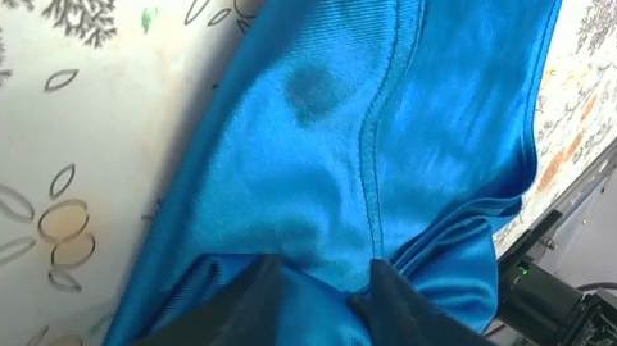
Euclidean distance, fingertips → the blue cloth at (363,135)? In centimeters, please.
approximately 4.2 centimeters
